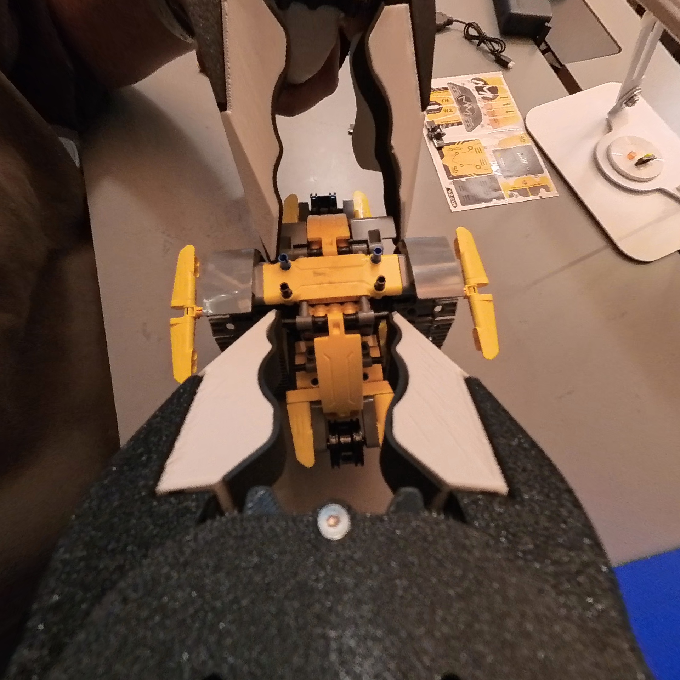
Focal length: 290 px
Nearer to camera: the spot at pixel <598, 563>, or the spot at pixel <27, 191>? The spot at pixel <598, 563>.
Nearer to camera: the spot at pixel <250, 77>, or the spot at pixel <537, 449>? The spot at pixel <537, 449>.
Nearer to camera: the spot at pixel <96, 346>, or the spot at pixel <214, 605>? The spot at pixel <214, 605>.
